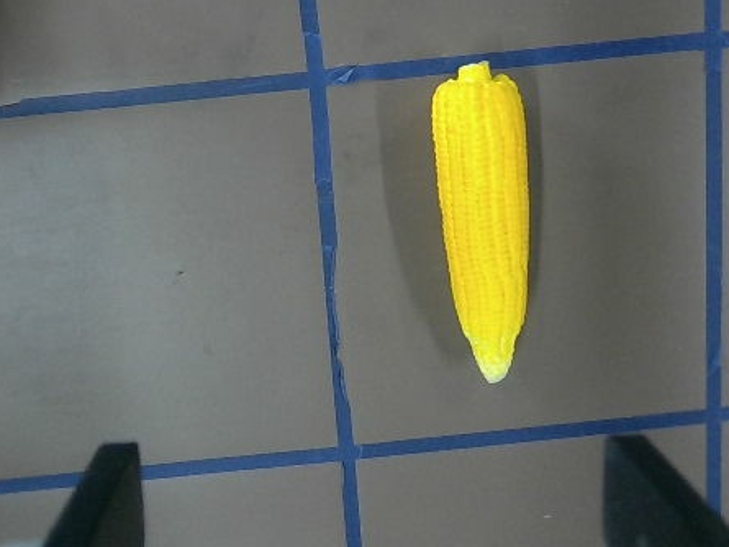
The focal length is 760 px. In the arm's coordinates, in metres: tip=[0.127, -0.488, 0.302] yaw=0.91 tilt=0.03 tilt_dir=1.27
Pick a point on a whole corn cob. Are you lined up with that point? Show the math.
Whole corn cob: pixel (477, 107)
Where the gripper would land: (321, 230)
Error right in the picture ≈ 0.085 m
Error up in the picture ≈ 0.073 m
Picture right, in the arm's axes = (cos(yaw), sin(yaw)) = (cos(0.91), sin(0.91)) = (0.614, 0.790)
Picture up, in the arm's axes = (-sin(yaw), cos(yaw)) = (-0.790, 0.614)
Move = error right * picture right + error up * picture up = 0.085 * (0.614, 0.790) + 0.073 * (-0.790, 0.614) = (-0.005, 0.112) m
Goal = tip + move = (0.127, -0.488) + (-0.005, 0.112) = (0.122, -0.376) m
Length of the move = sqrt((-0.005)^2 + 0.112^2) = 0.112 m
Lined up (within 0.02 m)? 0.112 >= 0.02, so no
